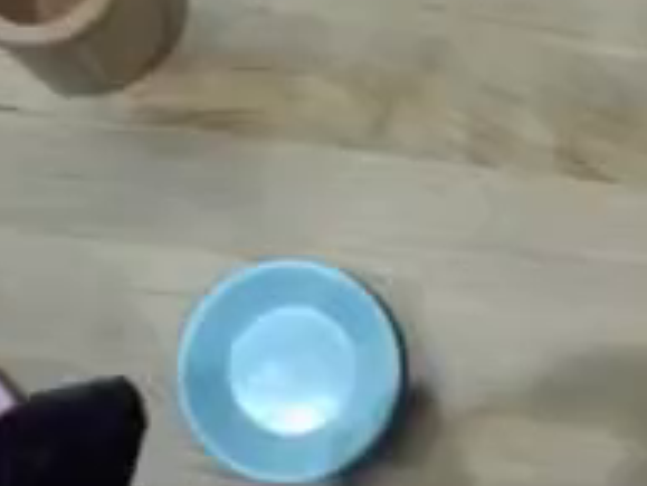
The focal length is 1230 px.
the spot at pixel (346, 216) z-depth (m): 0.444
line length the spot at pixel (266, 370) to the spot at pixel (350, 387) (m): 0.030
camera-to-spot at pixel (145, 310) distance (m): 0.448
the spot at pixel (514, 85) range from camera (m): 0.444
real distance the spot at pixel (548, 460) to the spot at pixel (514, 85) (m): 0.136
